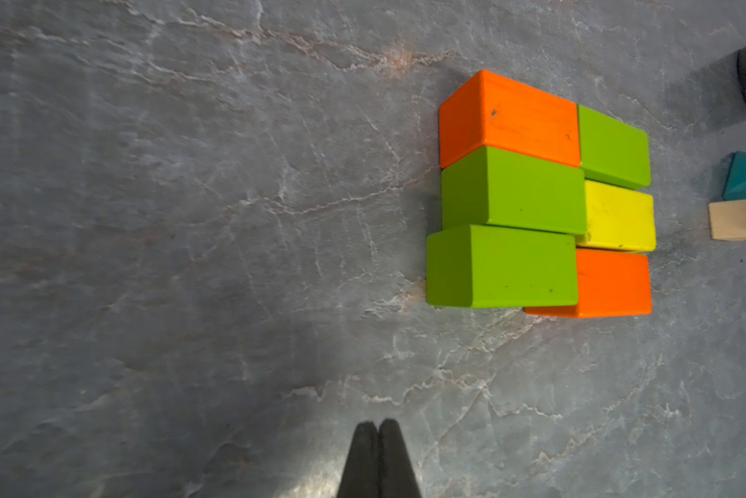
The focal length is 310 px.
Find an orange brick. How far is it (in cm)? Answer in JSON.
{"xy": [498, 112], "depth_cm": 12.6}
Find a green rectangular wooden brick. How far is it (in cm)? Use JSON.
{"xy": [614, 145], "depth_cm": 15.8}
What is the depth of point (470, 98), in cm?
13.0
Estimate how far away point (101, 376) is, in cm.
9.2
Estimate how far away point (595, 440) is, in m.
0.180
